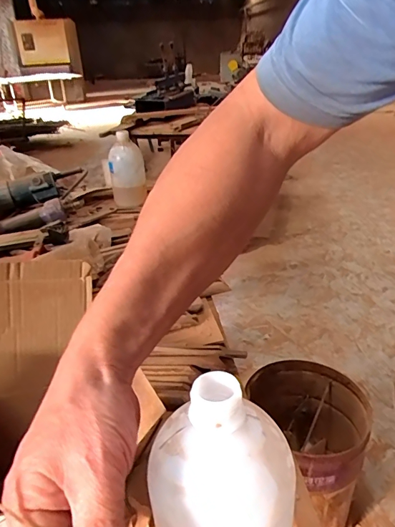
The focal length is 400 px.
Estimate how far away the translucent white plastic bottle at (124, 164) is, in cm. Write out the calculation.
Endpoints: (120, 130), (133, 207)
True span ≈ 21.7 cm
Apparent span = √((133 − 120)² + (207 − 130)²) = 78 px
Depth = focal length × true span / apparent span = 400 × 21.7 / 78 = 111.3 cm
